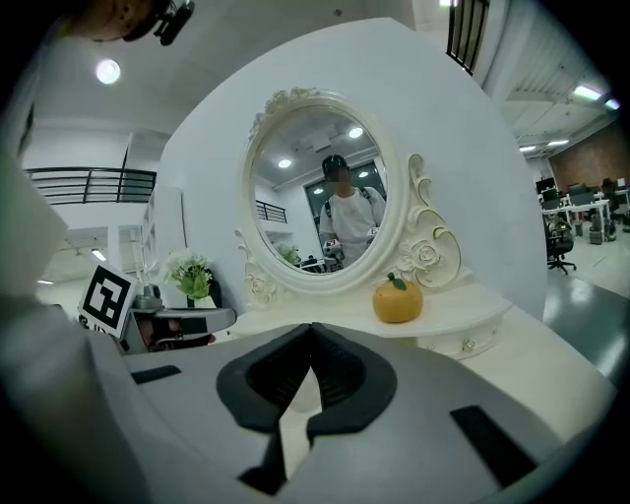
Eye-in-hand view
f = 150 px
[INFO] range to the spot at (255,252): 490 mm
[INFO] the spot at (216,228) to the spot at (190,319) straight line: 797 mm
[INFO] the spot at (426,286) camera distance: 287 mm
[INFO] closer to viewer the spot at (190,319) vs the spot at (232,265): The spot at (190,319)
[INFO] nearest to cam (the spot at (216,228)|the spot at (410,184)): The spot at (410,184)
